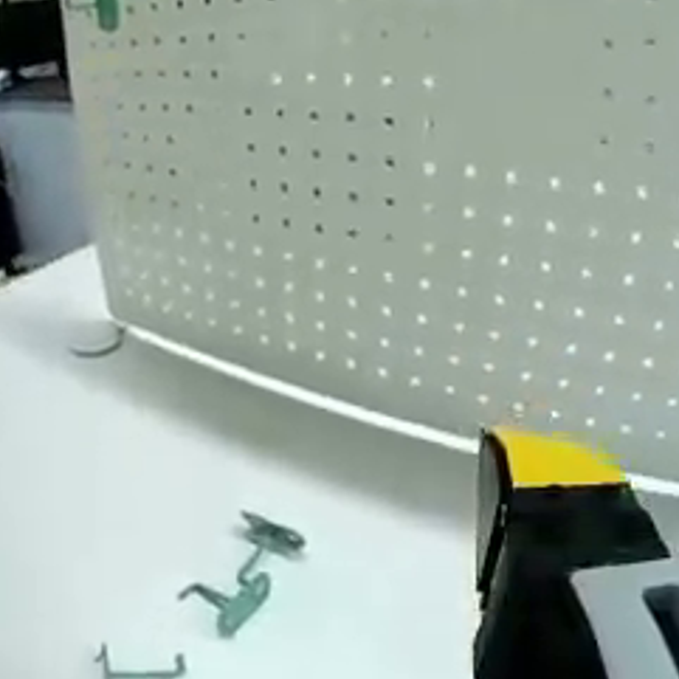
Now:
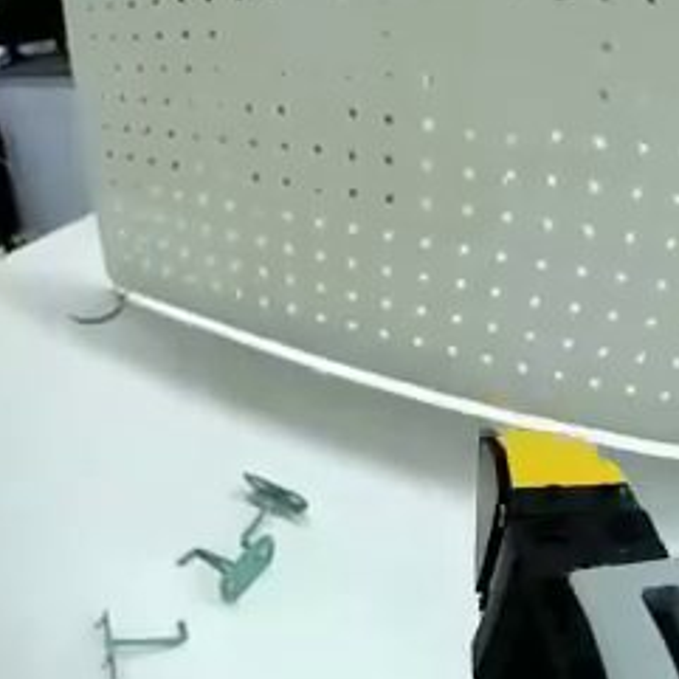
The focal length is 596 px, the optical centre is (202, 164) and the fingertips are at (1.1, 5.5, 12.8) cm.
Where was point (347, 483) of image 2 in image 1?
[345, 520]
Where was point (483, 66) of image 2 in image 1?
[482, 109]
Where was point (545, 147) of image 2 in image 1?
[543, 193]
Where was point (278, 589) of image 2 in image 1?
[275, 624]
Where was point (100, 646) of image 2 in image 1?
out of view
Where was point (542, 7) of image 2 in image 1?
[540, 49]
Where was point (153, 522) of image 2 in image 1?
[150, 559]
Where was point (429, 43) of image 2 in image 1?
[429, 84]
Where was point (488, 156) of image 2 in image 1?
[487, 198]
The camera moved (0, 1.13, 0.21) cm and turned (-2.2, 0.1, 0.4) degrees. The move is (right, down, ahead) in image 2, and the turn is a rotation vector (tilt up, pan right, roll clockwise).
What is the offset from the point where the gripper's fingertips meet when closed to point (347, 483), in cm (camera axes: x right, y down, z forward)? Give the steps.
Match in image 1: (345, 520)
Lens distortion: too large to triangulate
Depth by eye ≈ 32.3 cm
Right of the camera ≈ 9.0 cm
Down from the camera ≈ 19.7 cm
From the fingertips = (right, down, depth) - fingertips = (9.0, 19.7, 32.3) - (1.1, 5.5, 12.8) = (7.9, 14.2, 19.5) cm
Is that point where the fingertips would close? no
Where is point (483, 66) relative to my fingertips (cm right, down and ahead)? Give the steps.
Match in image 1: (482, 109)
Lens distortion: too large to triangulate
Depth by eye ≈ 29.8 cm
Right of the camera ≈ 15.4 cm
Down from the camera ≈ -5.4 cm
From the fingertips = (right, down, depth) - fingertips = (15.4, -5.4, 29.8) - (1.1, 5.5, 12.8) = (14.3, -10.9, 17.0) cm
Is that point where the fingertips would close? no
